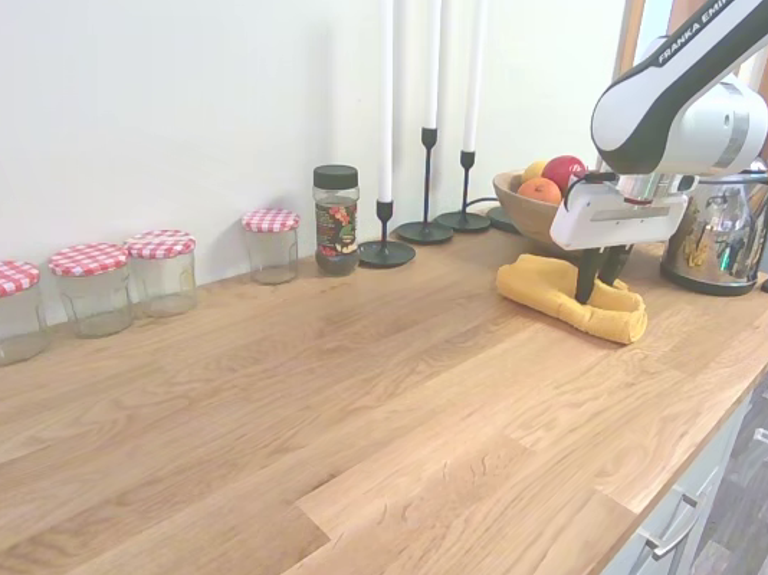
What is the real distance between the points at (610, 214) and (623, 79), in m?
0.20
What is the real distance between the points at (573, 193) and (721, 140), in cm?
16.8
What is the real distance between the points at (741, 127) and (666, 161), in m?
0.08
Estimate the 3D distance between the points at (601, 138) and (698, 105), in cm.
9.0
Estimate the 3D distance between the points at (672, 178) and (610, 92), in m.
0.18
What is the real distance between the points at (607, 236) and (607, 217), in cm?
2.7
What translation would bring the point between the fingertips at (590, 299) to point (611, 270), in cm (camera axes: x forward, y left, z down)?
-2.3, -2.3, -4.0
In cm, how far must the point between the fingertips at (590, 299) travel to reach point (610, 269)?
5.2
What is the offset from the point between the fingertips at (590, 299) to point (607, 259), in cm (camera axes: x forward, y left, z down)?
-1.8, -1.9, -5.7
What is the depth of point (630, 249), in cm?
76.4
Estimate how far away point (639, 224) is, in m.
0.73
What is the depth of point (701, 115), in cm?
53.0
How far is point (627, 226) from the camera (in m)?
0.72
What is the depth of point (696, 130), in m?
0.53
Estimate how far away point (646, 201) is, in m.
0.69
